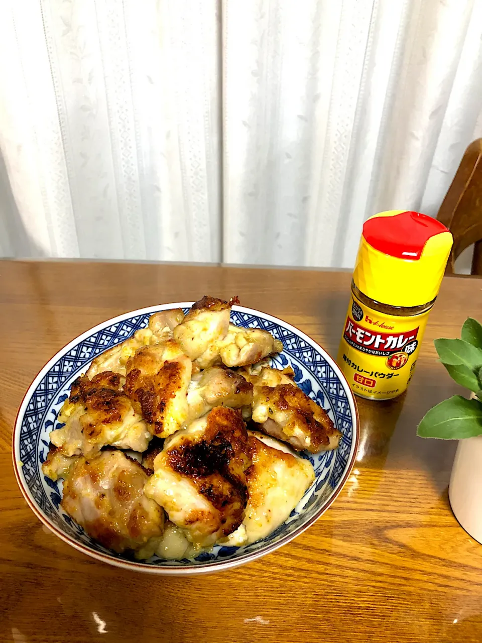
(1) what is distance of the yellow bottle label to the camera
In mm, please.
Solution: about 429 millimeters
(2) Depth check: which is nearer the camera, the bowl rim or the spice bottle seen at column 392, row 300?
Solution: the bowl rim
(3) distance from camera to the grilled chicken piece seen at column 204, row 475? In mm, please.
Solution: about 347 millimeters
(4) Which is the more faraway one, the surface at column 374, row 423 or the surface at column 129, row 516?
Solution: the surface at column 374, row 423
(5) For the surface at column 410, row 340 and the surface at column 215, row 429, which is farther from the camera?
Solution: the surface at column 410, row 340
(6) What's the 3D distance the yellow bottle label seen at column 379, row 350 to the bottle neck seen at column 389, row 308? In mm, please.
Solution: about 33 millimeters
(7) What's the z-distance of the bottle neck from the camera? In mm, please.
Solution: about 409 millimeters
